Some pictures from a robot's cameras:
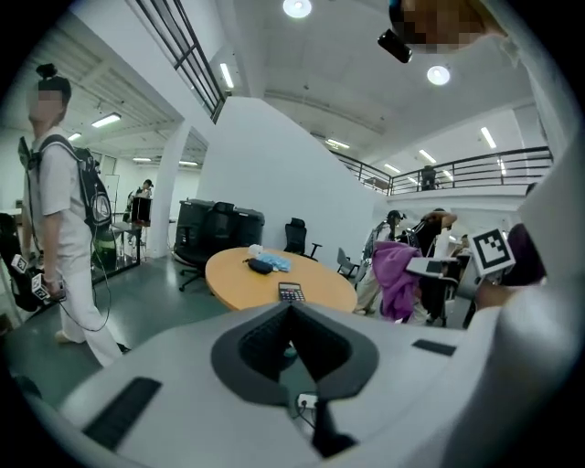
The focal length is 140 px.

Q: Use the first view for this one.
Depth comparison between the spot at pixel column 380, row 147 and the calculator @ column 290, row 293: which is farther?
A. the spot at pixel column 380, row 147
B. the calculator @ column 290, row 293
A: A.
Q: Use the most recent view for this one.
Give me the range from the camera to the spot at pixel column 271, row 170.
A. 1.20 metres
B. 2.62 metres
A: B.
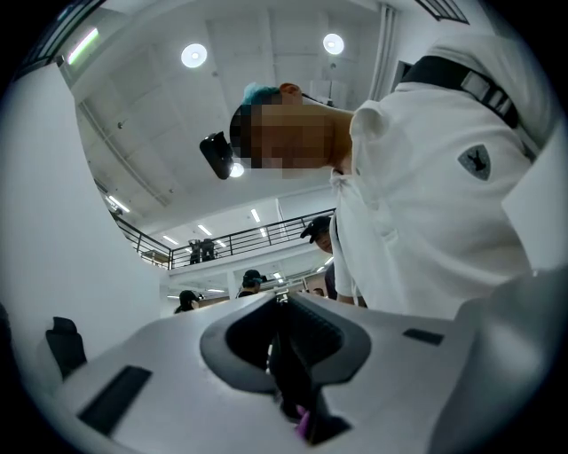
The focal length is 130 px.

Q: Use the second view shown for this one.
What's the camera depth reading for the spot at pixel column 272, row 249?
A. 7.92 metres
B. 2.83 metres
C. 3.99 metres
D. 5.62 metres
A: C.
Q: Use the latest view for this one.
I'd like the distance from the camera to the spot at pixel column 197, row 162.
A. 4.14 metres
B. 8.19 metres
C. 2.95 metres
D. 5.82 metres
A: A.
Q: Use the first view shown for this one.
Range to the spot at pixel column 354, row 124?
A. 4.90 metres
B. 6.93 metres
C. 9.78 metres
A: A.
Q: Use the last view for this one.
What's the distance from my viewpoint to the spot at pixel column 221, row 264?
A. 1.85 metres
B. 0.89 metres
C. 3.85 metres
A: C.
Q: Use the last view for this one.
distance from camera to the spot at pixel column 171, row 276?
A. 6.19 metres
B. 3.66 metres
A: B.
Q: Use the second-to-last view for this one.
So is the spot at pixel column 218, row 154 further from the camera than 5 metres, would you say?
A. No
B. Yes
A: A.
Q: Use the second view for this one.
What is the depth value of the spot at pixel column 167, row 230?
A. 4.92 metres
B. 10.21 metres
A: A.
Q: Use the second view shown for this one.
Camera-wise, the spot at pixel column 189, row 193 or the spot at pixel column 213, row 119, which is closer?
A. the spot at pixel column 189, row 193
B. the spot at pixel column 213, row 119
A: B.
